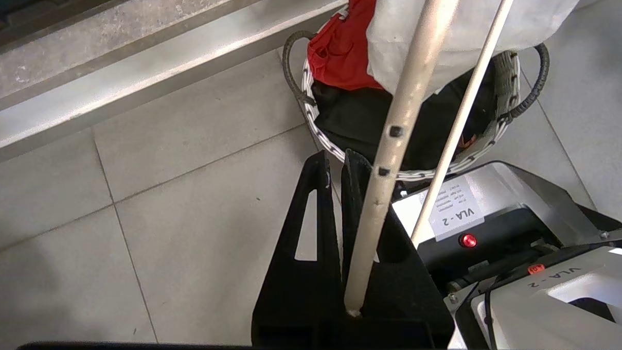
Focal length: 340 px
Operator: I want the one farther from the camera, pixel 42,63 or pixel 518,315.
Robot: pixel 42,63
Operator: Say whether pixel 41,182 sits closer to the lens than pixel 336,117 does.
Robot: No
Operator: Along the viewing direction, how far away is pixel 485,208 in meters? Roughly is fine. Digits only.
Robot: 0.63
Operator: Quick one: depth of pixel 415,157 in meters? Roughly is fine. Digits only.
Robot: 0.62
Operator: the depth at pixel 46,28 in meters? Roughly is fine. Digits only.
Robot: 0.71
